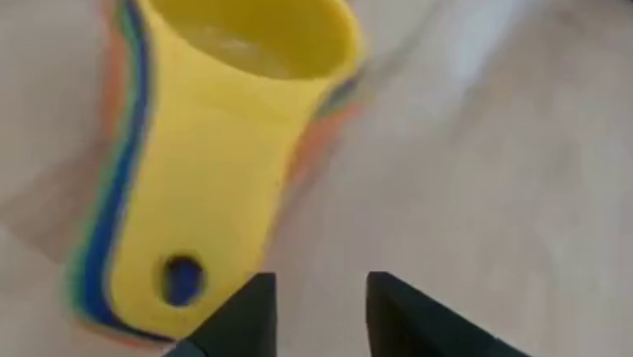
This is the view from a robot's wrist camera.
In this image, the depth of the surface at column 262, row 344 is roughly 3.0 inches.
Given the surface at column 514, row 281 and the surface at column 2, row 44, the farther one from the lens is the surface at column 514, row 281.
The surface at column 184, row 109 appears at a camera distance of 4.7 inches.
Between the surface at column 330, row 176 and the surface at column 527, row 97, the one that comes first in depth is the surface at column 330, row 176.
The camera is separated from the surface at column 485, row 188 by 10.1 inches.
